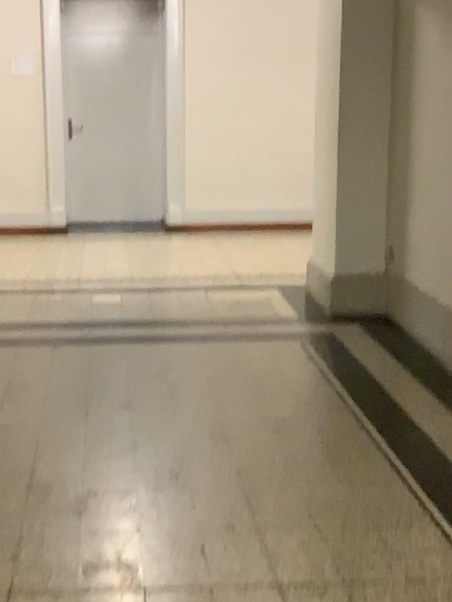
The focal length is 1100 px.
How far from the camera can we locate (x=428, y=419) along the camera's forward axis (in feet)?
15.3

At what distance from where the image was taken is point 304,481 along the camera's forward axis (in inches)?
164

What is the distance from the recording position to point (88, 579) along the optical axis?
11.0 feet

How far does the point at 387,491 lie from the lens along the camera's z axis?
408 centimetres

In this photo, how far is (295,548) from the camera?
3.60 m

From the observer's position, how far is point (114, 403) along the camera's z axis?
494 centimetres
